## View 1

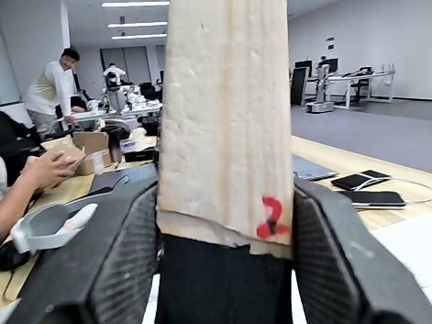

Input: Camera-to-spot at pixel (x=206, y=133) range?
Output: 0.084 metres.
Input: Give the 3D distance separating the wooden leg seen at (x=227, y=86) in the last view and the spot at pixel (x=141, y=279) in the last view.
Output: 0.059 metres.
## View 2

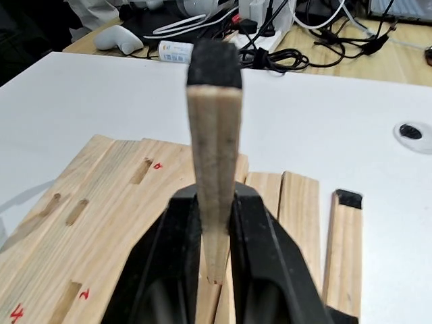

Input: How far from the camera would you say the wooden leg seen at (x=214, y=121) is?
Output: 0.051 metres.
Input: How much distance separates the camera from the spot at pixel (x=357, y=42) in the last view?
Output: 0.424 metres.
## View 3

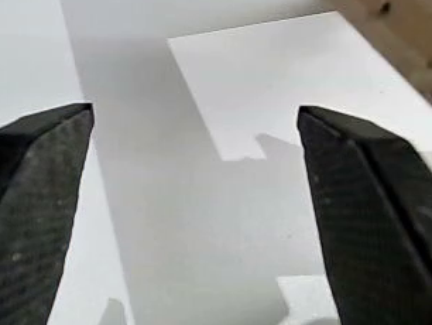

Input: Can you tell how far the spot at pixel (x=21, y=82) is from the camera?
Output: 0.221 metres.
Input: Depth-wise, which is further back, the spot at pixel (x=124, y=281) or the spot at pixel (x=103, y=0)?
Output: The spot at pixel (x=103, y=0).
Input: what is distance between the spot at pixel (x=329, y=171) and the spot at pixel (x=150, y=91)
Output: 0.167 metres.
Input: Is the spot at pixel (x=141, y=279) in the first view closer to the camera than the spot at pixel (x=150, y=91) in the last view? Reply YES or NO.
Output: YES.
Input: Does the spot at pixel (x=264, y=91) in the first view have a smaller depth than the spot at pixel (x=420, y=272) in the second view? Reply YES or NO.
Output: YES.
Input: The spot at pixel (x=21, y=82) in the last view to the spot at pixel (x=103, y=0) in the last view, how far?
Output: 0.091 metres.
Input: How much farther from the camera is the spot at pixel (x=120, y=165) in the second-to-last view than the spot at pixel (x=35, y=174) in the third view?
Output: 0.175 metres.
